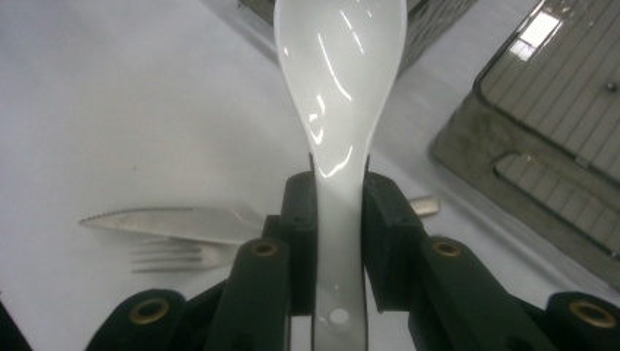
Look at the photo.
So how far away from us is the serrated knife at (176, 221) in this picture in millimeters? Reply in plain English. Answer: I'd say 195 mm.
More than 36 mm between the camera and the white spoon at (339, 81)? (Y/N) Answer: Y
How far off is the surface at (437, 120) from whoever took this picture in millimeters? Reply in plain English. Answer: Looks like 227 mm.
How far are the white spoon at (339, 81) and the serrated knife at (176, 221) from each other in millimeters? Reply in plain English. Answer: My estimate is 152 mm.
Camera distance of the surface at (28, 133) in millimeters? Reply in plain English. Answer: 235 mm or so.
